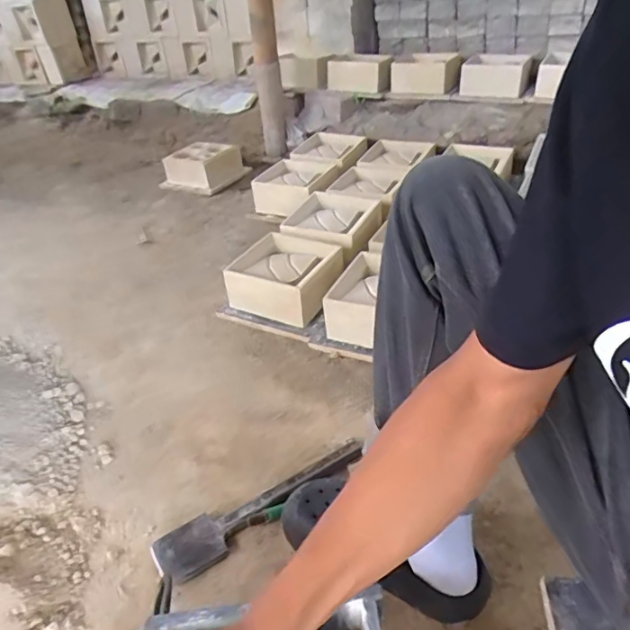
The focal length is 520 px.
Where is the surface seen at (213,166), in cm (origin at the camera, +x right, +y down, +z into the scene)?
(-37.8, -55.2, 194.4)

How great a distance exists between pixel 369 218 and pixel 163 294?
57.1cm

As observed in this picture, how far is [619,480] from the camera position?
0.399 m

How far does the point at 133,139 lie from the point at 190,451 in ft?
6.316

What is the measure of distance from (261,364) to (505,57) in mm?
1637

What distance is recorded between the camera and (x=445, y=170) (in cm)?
50.6

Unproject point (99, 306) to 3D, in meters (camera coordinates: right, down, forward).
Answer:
(-0.537, -0.021, 1.298)

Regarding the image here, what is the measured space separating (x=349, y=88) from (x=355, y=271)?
1.297 metres

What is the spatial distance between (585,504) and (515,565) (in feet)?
1.055

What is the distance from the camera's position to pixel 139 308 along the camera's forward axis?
4.207 feet

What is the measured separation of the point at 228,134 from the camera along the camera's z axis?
2.371 m

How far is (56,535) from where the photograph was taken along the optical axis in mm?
780

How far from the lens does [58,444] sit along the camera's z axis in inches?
35.77

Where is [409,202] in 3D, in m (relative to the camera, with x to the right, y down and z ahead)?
(0.092, -0.110, 0.506)

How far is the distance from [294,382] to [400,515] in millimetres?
691

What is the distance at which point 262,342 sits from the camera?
45.20 inches

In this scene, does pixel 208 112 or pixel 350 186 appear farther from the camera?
pixel 208 112

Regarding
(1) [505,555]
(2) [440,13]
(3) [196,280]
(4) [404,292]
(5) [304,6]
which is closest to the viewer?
(4) [404,292]

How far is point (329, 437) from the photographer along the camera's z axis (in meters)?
0.887

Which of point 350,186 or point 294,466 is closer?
point 294,466

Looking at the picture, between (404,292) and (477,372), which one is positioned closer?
(477,372)

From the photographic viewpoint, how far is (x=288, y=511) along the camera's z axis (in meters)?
0.716

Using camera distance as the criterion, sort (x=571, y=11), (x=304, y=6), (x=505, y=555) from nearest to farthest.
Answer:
(x=505, y=555) < (x=571, y=11) < (x=304, y=6)
